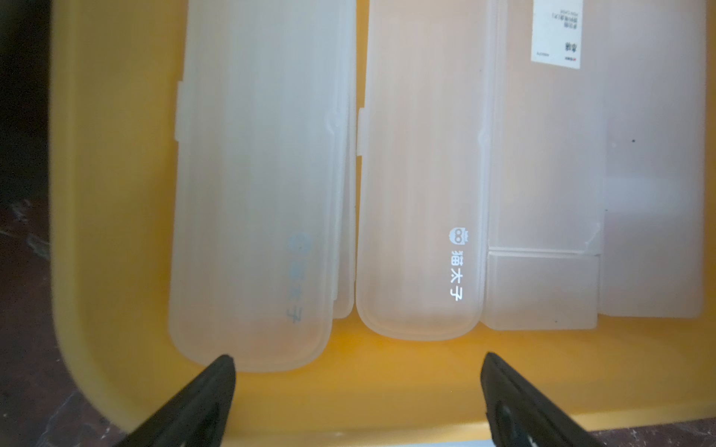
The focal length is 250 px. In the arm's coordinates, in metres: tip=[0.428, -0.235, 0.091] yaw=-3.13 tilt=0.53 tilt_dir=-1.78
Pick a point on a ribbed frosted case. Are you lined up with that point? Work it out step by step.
Ribbed frosted case: pixel (262, 114)
Where the gripper would land: (347, 321)
Offset right in the picture ≈ -0.041 m
Offset up in the picture ≈ 0.098 m
Picture right, in the arm's axes = (cos(yaw), sin(yaw)) = (cos(-3.13), sin(-3.13)) = (-1.000, -0.012)
Picture up, in the arm's axes = (-sin(yaw), cos(yaw)) = (0.012, -1.000)
Move = offset right · picture right + offset up · picture up = -0.041 · (-1.000, -0.012) + 0.098 · (0.012, -1.000) = (0.042, -0.098) m
Target = tip + move = (0.428, -0.235) + (0.042, -0.098) = (0.470, -0.333) m
Length of the move = √(0.042² + (-0.098)²) = 0.107 m
Lined up (within 0.02 m)? 0.107 ≥ 0.02, so no
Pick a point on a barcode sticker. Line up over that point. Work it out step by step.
Barcode sticker: pixel (558, 19)
Where the gripper would land: (347, 321)
Offset right in the picture ≈ 0.124 m
Offset up in the picture ≈ 0.163 m
Picture right, in the arm's axes = (cos(yaw), sin(yaw)) = (cos(-3.13), sin(-3.13)) = (-1.000, -0.012)
Picture up, in the arm's axes = (-sin(yaw), cos(yaw)) = (0.012, -1.000)
Move = offset right · picture right + offset up · picture up = 0.124 · (-1.000, -0.012) + 0.163 · (0.012, -1.000) = (-0.122, -0.164) m
Target = tip + move = (0.428, -0.235) + (-0.122, -0.164) = (0.306, -0.399) m
Length of the move = √((-0.122)² + (-0.164)²) = 0.204 m
Lined up already (within 0.02 m)? 0.204 ≥ 0.02, so no
